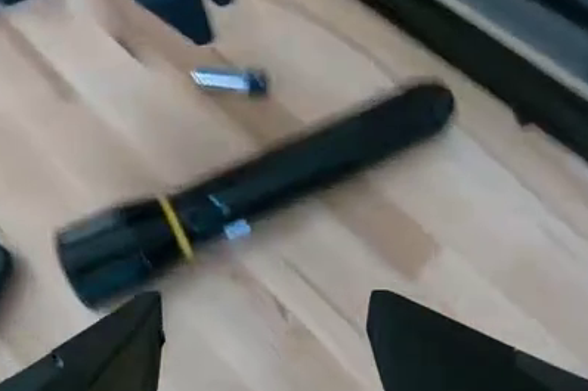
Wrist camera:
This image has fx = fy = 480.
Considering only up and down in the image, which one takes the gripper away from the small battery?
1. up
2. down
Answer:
2
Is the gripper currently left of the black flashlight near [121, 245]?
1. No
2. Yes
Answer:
1
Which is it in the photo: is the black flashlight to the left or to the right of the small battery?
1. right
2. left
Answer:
2
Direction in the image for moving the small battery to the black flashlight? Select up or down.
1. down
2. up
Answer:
1
